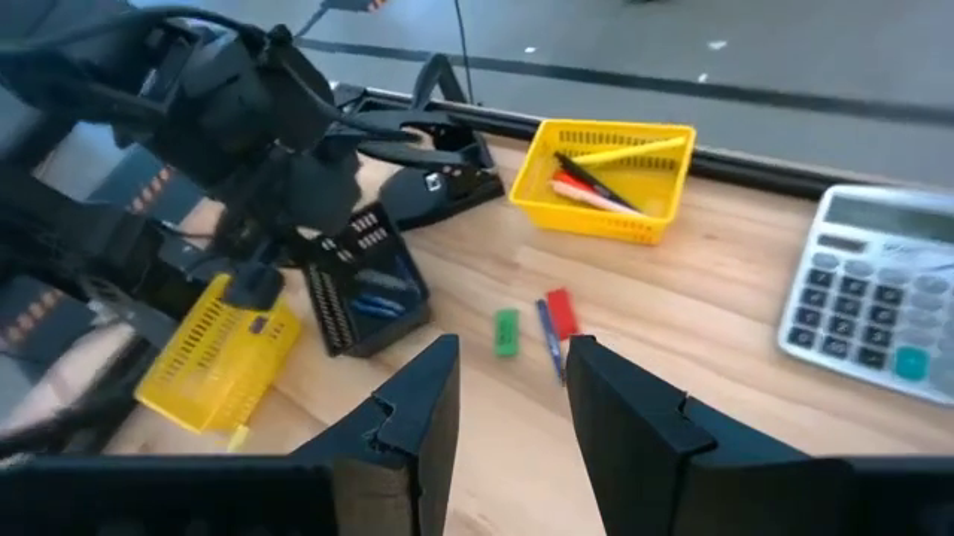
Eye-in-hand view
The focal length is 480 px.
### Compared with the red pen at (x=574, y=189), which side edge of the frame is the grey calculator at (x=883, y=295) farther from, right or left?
left

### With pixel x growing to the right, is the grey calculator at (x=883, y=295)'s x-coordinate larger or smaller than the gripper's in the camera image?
larger

